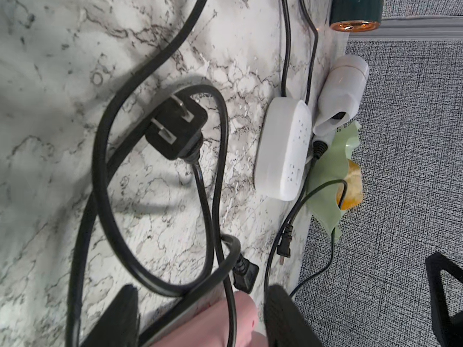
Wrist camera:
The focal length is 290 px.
Prompt: From the camera's view, compared with the black plug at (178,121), is the white power strip right or left?
(A) right (B) left
Response: (A) right

Prompt: Seen from the camera, does the white power strip have to move closer or farther to get over to the black plug?
(A) farther (B) closer
Response: (B) closer

Prompt: I need the gripper to get away from the black plug. In the image, should it go down or up?
(A) down (B) up
Response: (A) down

